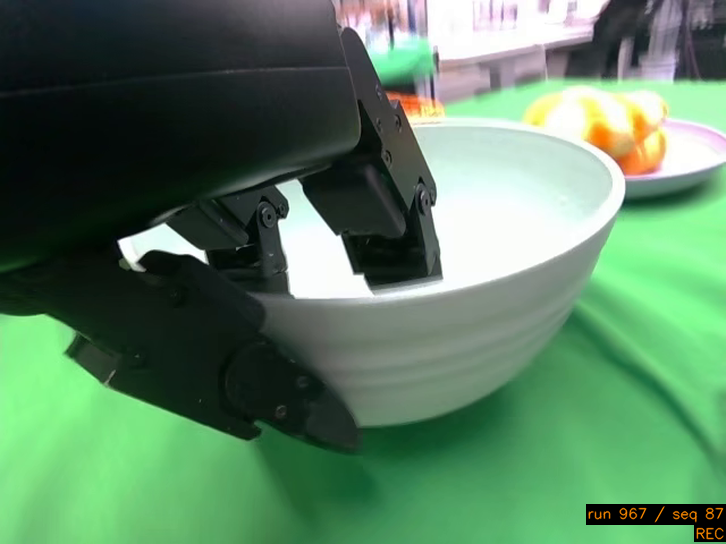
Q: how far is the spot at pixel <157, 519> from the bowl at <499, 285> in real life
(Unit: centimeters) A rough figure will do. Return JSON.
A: {"answer_cm": 16}
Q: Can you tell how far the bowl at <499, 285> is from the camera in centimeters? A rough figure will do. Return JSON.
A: {"answer_cm": 14}
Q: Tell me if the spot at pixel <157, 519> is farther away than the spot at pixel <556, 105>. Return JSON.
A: {"answer": false}
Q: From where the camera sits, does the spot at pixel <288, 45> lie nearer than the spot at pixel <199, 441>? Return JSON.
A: {"answer": true}
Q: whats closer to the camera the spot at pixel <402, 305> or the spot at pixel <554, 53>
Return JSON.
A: {"answer": "spot at pixel <402, 305>"}
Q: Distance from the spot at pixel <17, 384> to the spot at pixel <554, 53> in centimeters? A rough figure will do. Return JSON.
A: {"answer_cm": 204}
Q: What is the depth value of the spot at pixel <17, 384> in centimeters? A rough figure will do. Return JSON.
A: {"answer_cm": 25}
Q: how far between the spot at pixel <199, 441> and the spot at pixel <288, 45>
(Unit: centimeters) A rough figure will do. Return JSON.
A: {"answer_cm": 18}
